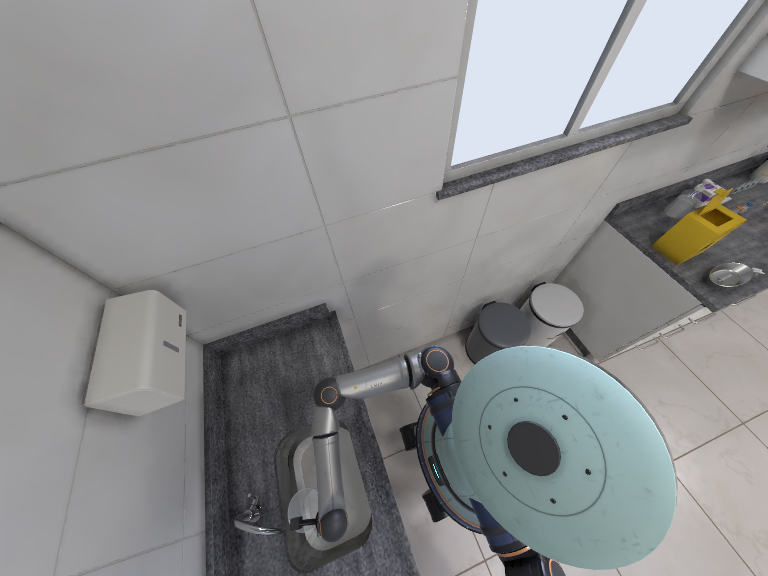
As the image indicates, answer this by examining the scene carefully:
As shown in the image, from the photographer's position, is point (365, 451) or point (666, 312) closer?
point (365, 451)

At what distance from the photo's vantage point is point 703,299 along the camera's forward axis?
46.40 inches

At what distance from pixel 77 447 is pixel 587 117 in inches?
63.11

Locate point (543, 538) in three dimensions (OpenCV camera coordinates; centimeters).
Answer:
(21.5, 33.8, 37.4)

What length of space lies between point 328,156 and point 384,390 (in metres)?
0.60

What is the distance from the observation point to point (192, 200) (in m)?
0.64

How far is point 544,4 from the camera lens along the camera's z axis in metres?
0.62

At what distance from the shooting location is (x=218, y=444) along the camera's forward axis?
3.055 feet

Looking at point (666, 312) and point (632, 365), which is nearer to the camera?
point (666, 312)

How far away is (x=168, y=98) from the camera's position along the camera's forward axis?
483 mm

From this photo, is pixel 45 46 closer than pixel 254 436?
Yes

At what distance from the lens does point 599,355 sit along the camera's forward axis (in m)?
1.80

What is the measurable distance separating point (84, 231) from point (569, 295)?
2128 mm

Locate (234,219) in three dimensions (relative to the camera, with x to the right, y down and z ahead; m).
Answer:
(-0.382, -0.175, 0.710)

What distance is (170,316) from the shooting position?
748 millimetres

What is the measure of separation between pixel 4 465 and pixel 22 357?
0.580 ft

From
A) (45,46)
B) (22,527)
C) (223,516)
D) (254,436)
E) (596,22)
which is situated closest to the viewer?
(45,46)

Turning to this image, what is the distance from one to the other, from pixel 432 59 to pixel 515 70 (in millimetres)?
287

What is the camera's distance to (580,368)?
38.2 cm

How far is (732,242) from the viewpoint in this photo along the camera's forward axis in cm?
131.4

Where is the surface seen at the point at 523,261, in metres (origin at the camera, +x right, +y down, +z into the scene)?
(0.770, -0.146, 1.532)

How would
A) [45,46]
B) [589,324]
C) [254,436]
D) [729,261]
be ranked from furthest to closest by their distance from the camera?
[589,324]
[729,261]
[254,436]
[45,46]

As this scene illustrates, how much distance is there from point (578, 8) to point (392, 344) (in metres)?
1.61
